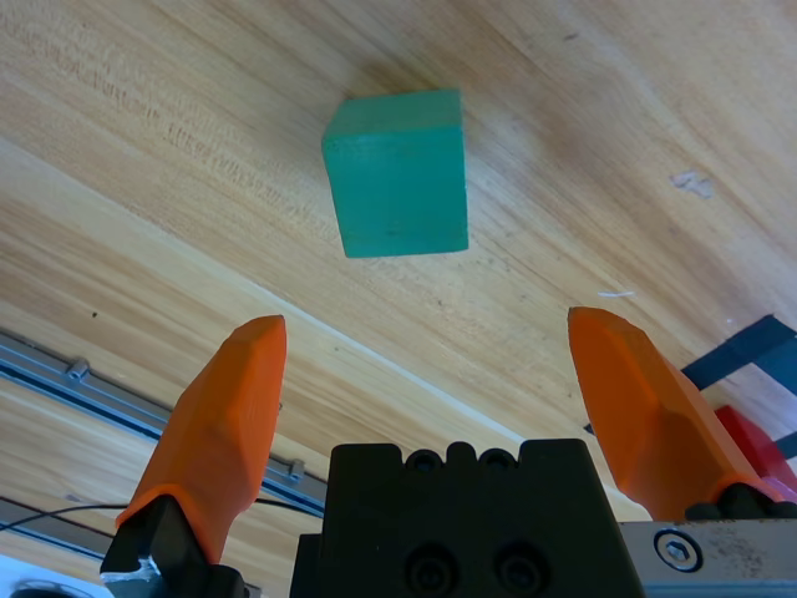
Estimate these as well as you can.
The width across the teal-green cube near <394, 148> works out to 3.9 cm.
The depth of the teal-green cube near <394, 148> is 13.7 cm.
